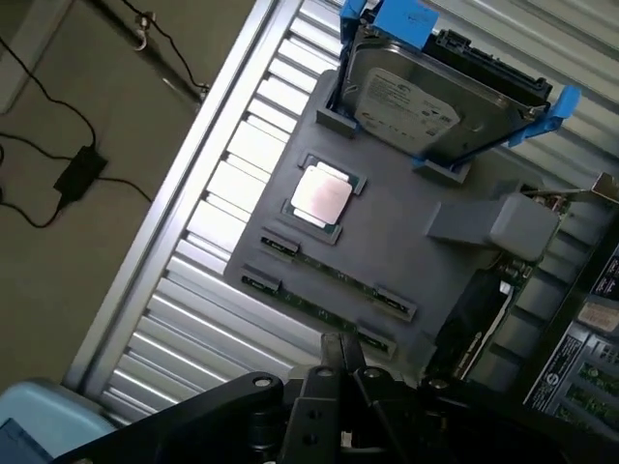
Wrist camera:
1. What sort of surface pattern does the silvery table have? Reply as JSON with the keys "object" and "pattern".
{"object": "table", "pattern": "parallel ridges"}
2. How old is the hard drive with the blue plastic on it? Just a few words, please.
Can't tell from the photo
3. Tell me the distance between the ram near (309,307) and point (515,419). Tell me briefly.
They're about 253mm apart.
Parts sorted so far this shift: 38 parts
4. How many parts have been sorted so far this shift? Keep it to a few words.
38 parts
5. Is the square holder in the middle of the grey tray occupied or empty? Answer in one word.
Occupied
